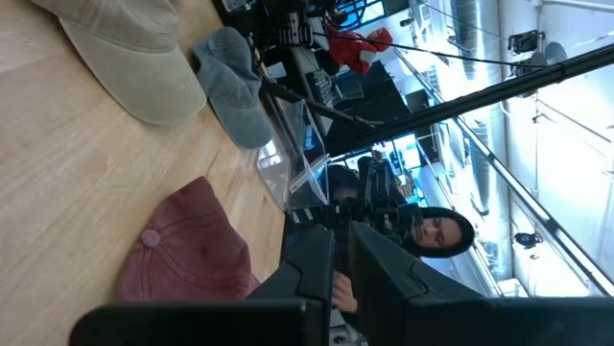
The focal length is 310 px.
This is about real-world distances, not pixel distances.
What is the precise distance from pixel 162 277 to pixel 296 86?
0.912 m

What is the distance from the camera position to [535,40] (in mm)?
3333

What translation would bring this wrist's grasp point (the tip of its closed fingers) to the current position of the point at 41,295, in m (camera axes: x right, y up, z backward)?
(-0.181, -0.057, -0.086)

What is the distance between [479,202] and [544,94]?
173.6 centimetres

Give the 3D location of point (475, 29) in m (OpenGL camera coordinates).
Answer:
(2.162, 1.911, -4.006)

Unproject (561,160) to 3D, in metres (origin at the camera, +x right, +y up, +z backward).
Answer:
(2.841, 0.172, -3.458)

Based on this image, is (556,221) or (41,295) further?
(556,221)

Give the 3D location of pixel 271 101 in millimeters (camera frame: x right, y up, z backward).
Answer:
(-94, 188, -783)

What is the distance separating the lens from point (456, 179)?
184.16 inches

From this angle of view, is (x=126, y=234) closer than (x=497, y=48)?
Yes

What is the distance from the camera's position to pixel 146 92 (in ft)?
1.115

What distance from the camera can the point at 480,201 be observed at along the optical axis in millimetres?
4607

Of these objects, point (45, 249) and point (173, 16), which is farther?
point (173, 16)

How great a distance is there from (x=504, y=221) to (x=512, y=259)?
58.4 cm

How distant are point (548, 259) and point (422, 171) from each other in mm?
1898

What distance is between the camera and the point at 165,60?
361mm

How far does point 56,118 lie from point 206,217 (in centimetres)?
15.0

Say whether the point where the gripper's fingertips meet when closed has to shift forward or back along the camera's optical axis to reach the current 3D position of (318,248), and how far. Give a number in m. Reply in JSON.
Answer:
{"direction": "back", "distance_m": 0.027}

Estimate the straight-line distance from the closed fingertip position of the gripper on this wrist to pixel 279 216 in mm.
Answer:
542

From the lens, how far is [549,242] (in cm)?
375.2

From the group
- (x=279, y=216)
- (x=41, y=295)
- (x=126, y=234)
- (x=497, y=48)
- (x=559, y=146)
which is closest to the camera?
(x=41, y=295)

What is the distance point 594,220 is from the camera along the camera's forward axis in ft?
10.465

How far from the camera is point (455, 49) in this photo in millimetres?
4313

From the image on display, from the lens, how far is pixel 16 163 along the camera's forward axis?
0.204 metres

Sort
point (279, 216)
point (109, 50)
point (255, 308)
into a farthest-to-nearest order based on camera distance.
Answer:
point (279, 216), point (109, 50), point (255, 308)

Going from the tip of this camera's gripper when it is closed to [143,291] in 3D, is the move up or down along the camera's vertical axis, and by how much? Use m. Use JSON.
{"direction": "down", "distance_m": 0.077}

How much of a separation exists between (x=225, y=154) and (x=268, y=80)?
33.1 centimetres
